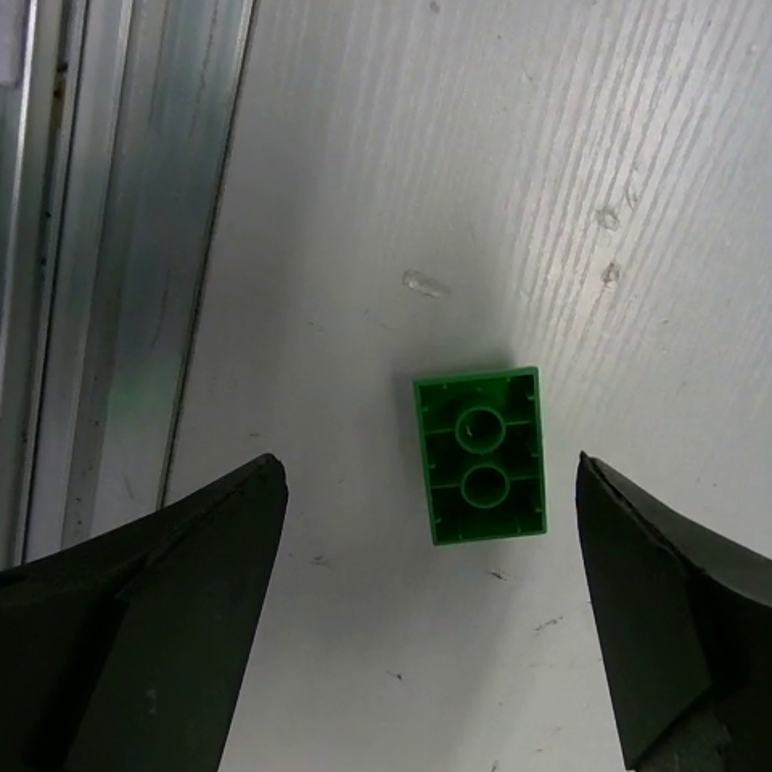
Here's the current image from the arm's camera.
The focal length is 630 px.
the green brick near (481, 417) depth estimate (inches): 7
